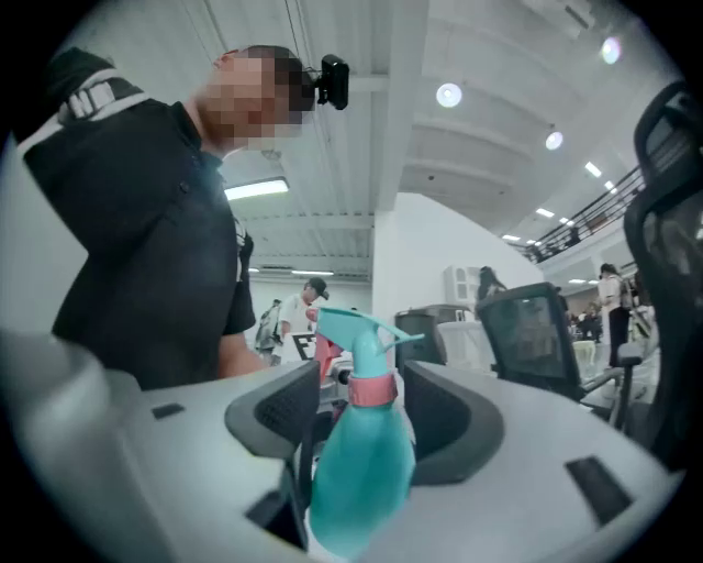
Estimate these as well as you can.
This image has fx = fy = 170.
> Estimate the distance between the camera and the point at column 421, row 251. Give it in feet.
9.0 feet
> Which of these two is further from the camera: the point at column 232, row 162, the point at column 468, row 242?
the point at column 468, row 242
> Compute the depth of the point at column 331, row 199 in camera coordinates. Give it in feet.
7.5 feet
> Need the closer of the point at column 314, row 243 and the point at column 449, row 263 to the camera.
the point at column 449, row 263
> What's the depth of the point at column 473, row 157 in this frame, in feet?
9.7 feet
